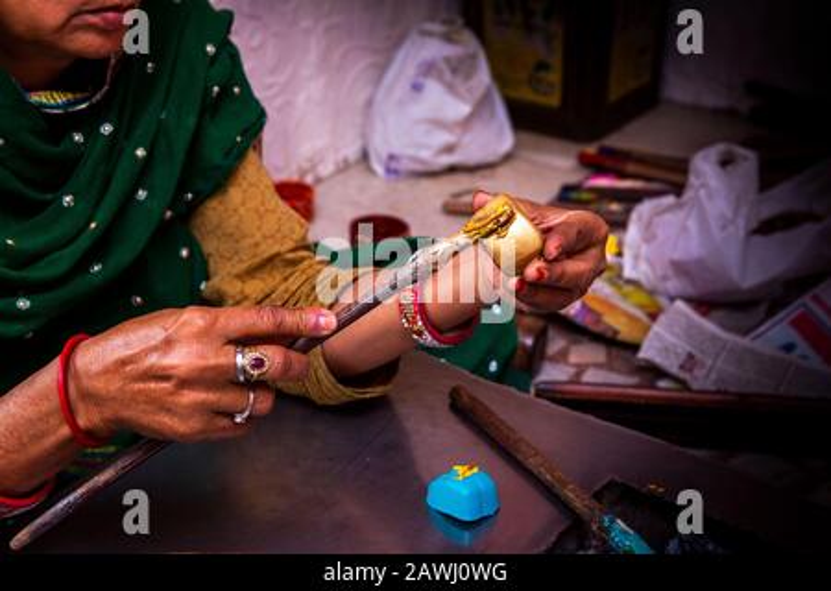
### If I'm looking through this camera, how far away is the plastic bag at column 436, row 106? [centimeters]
210.8 centimetres

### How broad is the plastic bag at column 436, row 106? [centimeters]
22.3 centimetres

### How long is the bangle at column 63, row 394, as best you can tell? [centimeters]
6.5 centimetres

